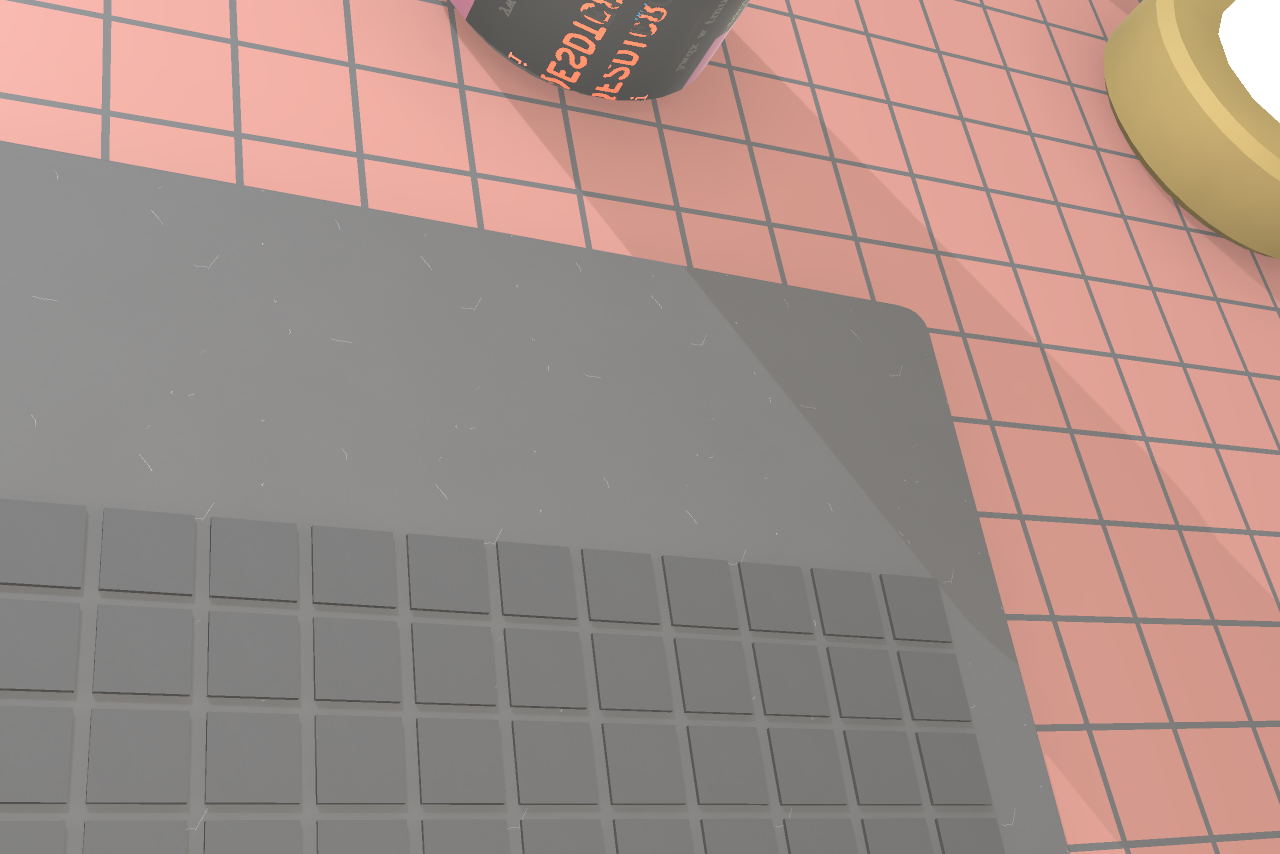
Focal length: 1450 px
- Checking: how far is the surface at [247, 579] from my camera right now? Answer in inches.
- approximately 10.6 inches
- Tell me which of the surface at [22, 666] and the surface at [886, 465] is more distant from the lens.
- the surface at [886, 465]
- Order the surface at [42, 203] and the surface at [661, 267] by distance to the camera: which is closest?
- the surface at [42, 203]
